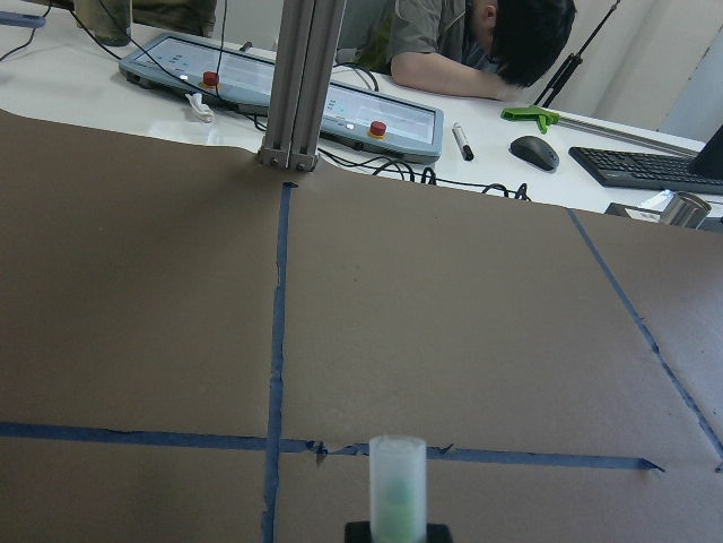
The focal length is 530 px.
Operator: From the camera, how far is the surface at [434, 500]?
a) 8cm
b) 37cm
c) 80cm
d) 17cm
Robot: b)
Operator: In three-dimensional space, how far apart are the surface at [23, 194] and the surface at [15, 170]?
a) 8cm
b) 29cm
c) 15cm
d) 4cm
Robot: d)
Operator: distance camera the surface at [319, 517]
a) 56cm
b) 34cm
Robot: b)
